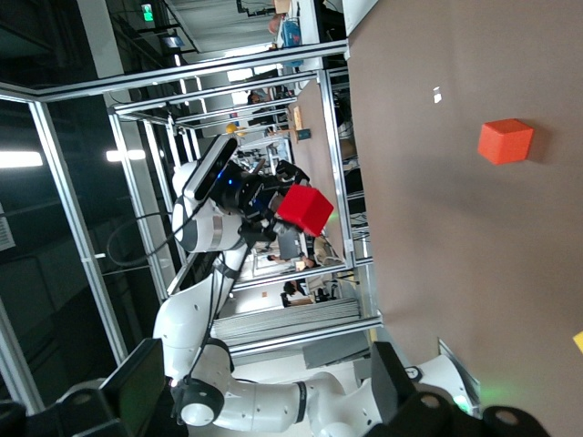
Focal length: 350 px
Where along the depth axis is the surface at <387, 314>, counting from the camera?
(A) 2340 millimetres (B) 1491 millimetres
=> (B) 1491 millimetres
Pick the farther one: the surface at <218, 217> or the surface at <245, 61>.
(A) the surface at <245, 61> (B) the surface at <218, 217>
=> (A) the surface at <245, 61>
What's the as-the-crow-flies distance from the surface at <245, 61> to the surface at <563, 228>?
(A) 2537 millimetres (B) 1195 millimetres (C) 563 millimetres
=> (B) 1195 millimetres
Which of the surface at <209, 198> and the surface at <428, 147> is at the front, depth-wise?
(A) the surface at <209, 198> (B) the surface at <428, 147>
=> (A) the surface at <209, 198>
Is the surface at <173, 391> less than 280 millimetres out from the lens?
(A) Yes (B) No
=> (B) No
Say how far the surface at <173, 391> is from the surface at <428, 147>.
(A) 430 millimetres (B) 749 millimetres (C) 1304 millimetres
=> (B) 749 millimetres
Find the depth of the surface at <563, 228>.
(A) 483 millimetres (B) 846 millimetres (C) 1483 millimetres
=> (A) 483 millimetres
